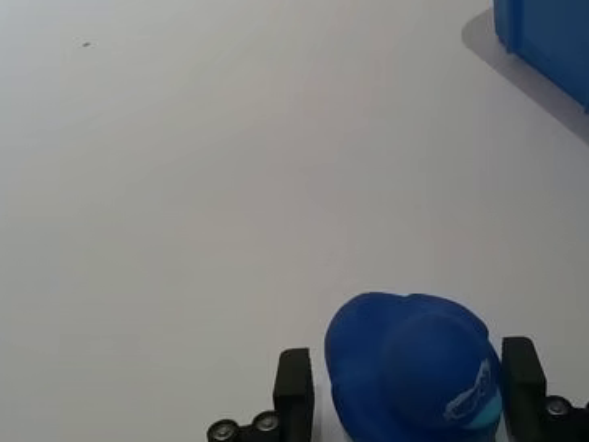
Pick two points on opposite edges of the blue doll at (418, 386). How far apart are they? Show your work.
Real size ≈ 4.4 cm
Edge pixels: (331, 386), (499, 386)
Size in pixels = 499 - 331 = 168 px
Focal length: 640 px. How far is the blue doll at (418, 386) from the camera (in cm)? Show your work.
Distance = focal length × real size / size in pixels = 640 × 4.4 / 168 = 16.8 cm
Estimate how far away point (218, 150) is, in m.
0.26
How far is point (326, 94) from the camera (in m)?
0.27
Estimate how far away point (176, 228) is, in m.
0.24
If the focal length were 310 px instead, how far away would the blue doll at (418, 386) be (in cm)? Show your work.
Distance = focal length × real size / size in pixels = 310 × 4.4 / 168 = 8.1 cm
